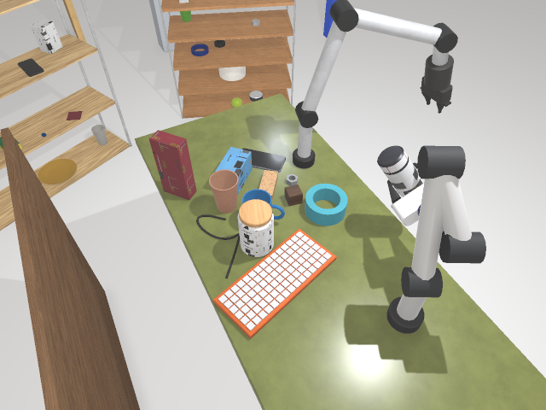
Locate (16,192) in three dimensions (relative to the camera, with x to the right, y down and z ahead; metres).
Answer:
(-0.623, -0.030, 1.038)

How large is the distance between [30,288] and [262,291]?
0.49 metres

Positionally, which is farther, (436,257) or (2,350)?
(2,350)

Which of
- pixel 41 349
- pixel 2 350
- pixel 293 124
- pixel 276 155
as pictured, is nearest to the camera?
pixel 41 349

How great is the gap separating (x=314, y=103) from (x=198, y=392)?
1.14 metres

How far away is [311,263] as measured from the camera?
41.98 inches

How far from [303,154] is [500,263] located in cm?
125.6

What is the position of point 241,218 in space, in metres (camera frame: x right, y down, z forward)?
(-0.074, 0.031, 1.010)

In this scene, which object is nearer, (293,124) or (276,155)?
(276,155)

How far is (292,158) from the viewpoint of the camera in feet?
4.42

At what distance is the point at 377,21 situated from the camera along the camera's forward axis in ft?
3.31

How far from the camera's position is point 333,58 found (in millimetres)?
1063

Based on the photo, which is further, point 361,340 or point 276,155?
point 276,155

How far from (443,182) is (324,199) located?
49.4 cm

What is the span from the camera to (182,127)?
4.754 feet

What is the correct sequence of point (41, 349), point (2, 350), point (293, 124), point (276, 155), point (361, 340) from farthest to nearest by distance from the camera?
1. point (2, 350)
2. point (293, 124)
3. point (276, 155)
4. point (361, 340)
5. point (41, 349)

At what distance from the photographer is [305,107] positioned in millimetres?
1165

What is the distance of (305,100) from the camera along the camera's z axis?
3.797 ft

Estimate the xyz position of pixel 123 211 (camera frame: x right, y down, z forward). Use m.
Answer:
(-0.769, 0.033, 2.193)

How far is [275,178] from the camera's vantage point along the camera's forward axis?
1257 mm

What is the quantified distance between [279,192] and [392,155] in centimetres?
37.4

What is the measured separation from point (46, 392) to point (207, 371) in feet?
3.24

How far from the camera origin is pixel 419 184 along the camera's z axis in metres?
1.02
